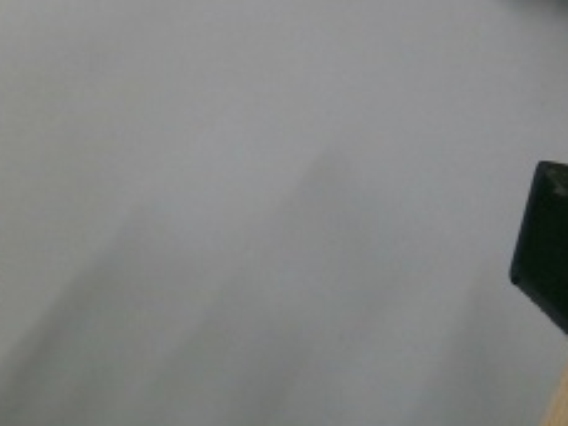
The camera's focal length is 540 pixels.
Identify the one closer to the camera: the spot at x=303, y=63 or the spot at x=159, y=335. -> The spot at x=159, y=335 is nearer.
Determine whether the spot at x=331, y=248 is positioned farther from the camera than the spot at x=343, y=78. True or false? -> false
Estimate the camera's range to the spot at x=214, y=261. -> Its depth is about 0.136 m.
